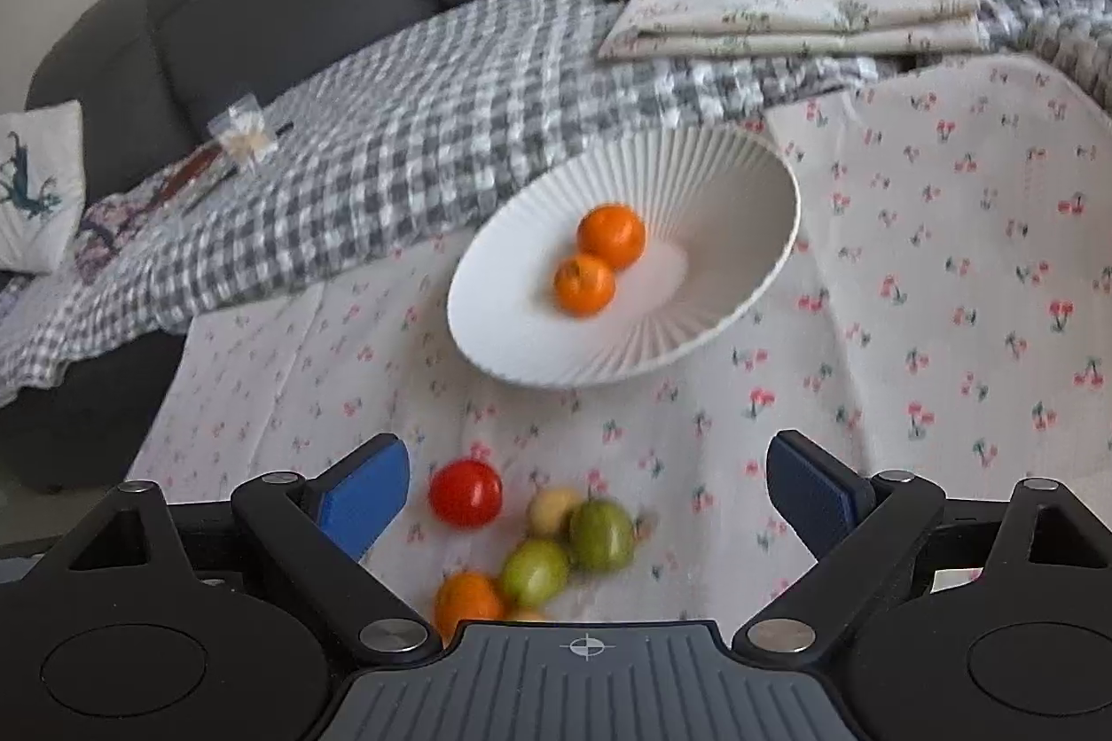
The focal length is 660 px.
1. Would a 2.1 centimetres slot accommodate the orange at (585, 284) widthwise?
nope
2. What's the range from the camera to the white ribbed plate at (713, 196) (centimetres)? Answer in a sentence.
Relative to the camera, the white ribbed plate at (713, 196) sits at a depth of 41 centimetres.
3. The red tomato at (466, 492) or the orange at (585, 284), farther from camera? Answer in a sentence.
When the red tomato at (466, 492) and the orange at (585, 284) are compared by camera distance, the farther is the orange.
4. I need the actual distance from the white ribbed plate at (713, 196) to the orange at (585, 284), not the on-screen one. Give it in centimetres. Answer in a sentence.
A straight line from the white ribbed plate at (713, 196) to the orange at (585, 284) would be 10 centimetres long.
